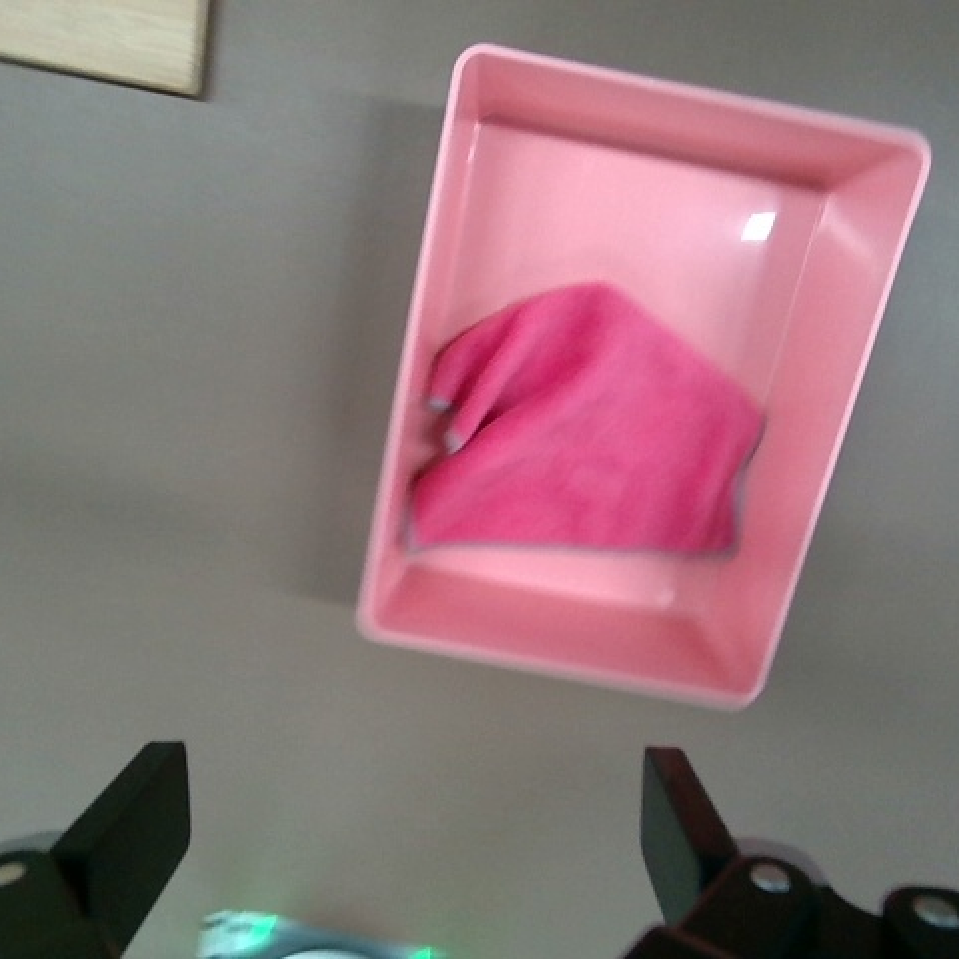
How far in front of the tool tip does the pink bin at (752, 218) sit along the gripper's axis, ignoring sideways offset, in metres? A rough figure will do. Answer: Something like 0.34 metres.
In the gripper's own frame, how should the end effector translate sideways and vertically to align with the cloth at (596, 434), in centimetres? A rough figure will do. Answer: It's 9 centimetres to the right and 5 centimetres up in the gripper's frame.
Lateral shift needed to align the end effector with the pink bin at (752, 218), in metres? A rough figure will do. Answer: Close to 0.19 metres to the right.
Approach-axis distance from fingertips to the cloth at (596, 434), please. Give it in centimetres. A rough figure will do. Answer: Roughly 35 centimetres.
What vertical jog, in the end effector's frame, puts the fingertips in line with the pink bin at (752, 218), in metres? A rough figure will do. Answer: It's 0.19 metres up.
